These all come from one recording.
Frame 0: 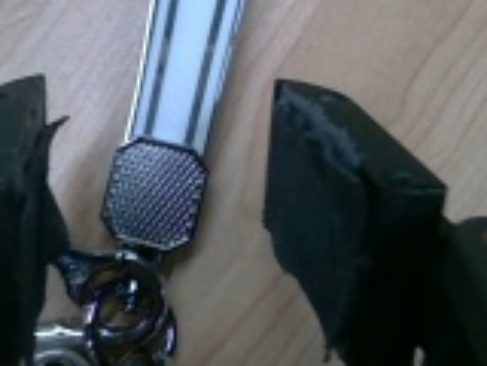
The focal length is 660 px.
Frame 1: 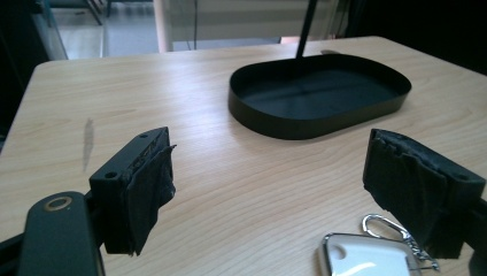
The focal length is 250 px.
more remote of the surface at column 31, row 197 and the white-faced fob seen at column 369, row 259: the surface at column 31, row 197
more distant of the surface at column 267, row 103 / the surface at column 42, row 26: the surface at column 42, row 26
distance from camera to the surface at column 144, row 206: 7.6 centimeters
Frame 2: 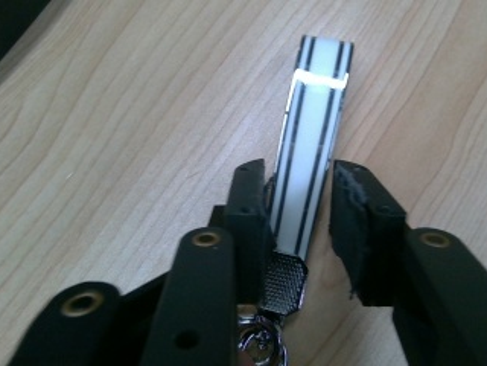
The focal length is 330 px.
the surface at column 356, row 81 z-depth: 11.8 centimeters
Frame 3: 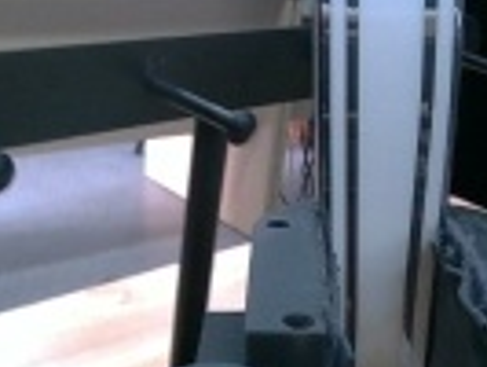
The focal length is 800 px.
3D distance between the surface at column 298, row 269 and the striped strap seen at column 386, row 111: 2.2 centimeters
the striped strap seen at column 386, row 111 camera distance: 9.5 centimeters
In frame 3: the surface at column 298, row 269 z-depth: 8.9 centimeters
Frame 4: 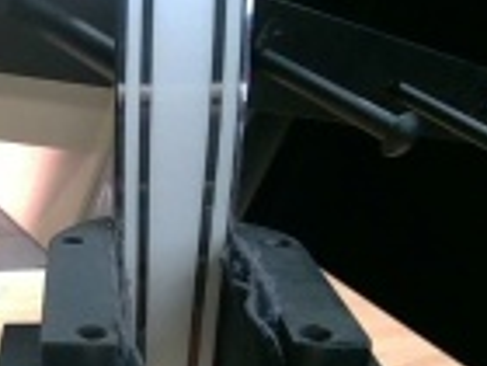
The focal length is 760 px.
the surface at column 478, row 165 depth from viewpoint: 135.7 centimeters
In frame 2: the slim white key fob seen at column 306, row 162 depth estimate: 9.1 centimeters
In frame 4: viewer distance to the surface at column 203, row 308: 10.0 centimeters
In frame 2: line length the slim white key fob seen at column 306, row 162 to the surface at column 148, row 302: 5.3 centimeters
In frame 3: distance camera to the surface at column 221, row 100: 24.2 centimeters
